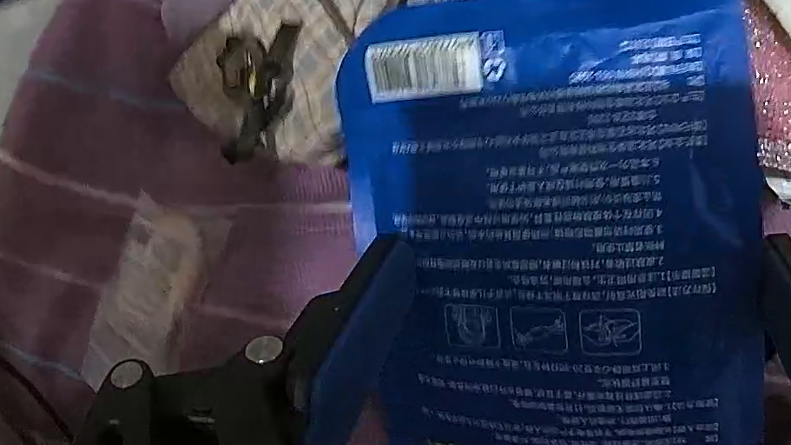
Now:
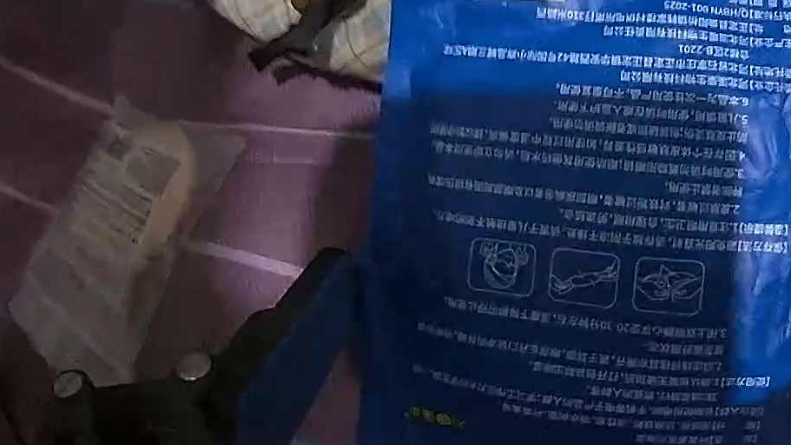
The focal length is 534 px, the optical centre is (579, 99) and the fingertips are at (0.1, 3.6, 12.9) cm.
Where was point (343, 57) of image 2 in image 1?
[284, 151]
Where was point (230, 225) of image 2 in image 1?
[232, 291]
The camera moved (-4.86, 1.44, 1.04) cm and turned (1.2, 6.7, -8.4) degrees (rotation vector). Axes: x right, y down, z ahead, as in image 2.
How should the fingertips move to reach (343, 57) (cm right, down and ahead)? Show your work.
Match in image 1: (284, 151)
Lens distortion: too large to triangulate
Estimated depth ≈ 11.9 cm
Right of the camera ≈ -5.7 cm
Down from the camera ≈ -1.0 cm
Offset = (right, down, depth) - fingertips = (-5.7, -1.0, 11.9) - (0.1, 3.6, 12.9) = (-5.8, -4.6, -1.0) cm
Would closing now pinch that exact spot? no
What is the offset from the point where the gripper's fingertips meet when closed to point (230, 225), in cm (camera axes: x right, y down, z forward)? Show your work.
Match in image 1: (232, 291)
Lens distortion: too large to triangulate
Estimated depth ≈ 11.1 cm
Right of the camera ≈ -8.8 cm
Down from the camera ≈ 3.2 cm
Offset = (right, down, depth) - fingertips = (-8.8, 3.2, 11.1) - (0.1, 3.6, 12.9) = (-8.9, -0.4, -1.8) cm
Would closing now pinch that exact spot? no
